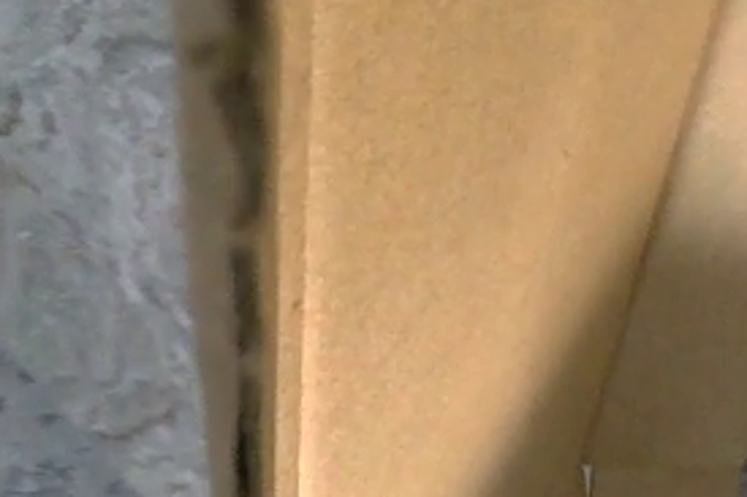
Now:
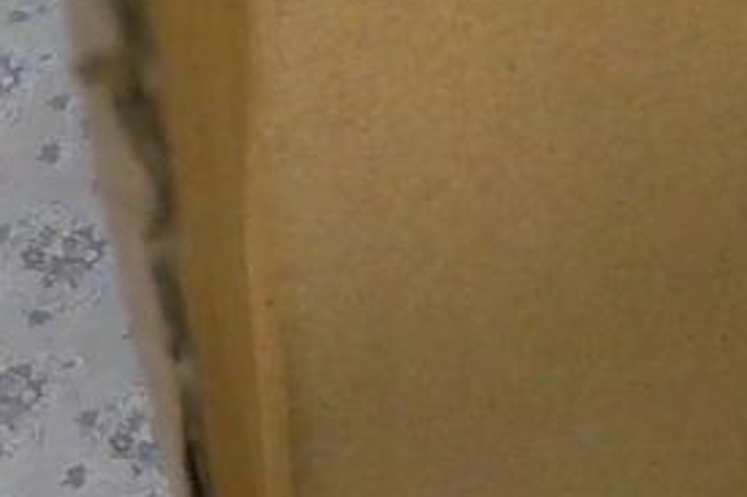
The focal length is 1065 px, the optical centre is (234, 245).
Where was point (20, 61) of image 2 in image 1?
out of view
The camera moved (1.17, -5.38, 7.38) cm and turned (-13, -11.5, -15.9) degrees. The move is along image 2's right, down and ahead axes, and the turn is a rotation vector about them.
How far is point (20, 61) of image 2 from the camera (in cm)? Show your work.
Match in image 1: out of view, so can't triangulate
Estimated depth ≈ 63.2 cm
